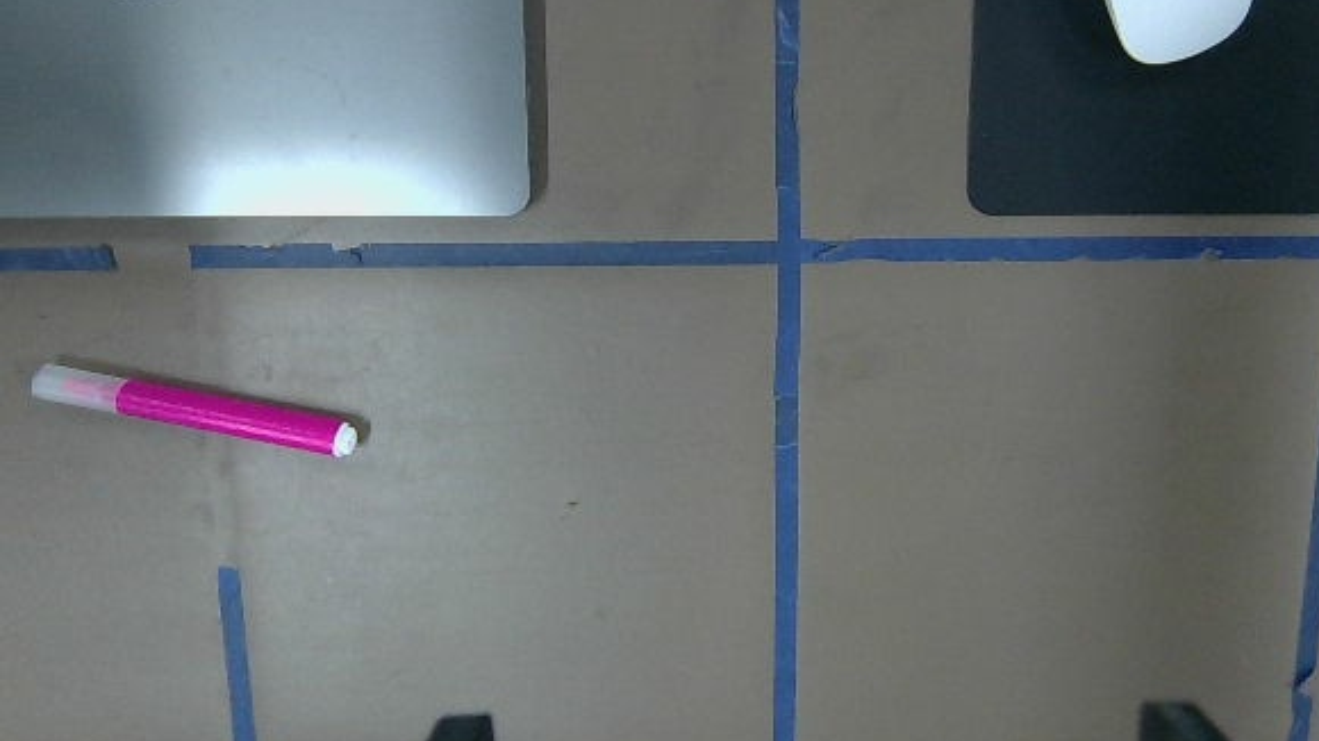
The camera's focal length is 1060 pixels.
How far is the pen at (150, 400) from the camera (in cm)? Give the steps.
Real size ≈ 13.8 cm
Endpoints: (33, 378), (356, 440)
Apparent size = sqrt((356 - 33)^2 + (440 - 378)^2) = 329 px
Distance = focal length * real size / apparent size = 1060 * 13.8 / 329 = 44.5 cm
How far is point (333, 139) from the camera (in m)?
0.43
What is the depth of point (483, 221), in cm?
43.9
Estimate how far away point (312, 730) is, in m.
0.48
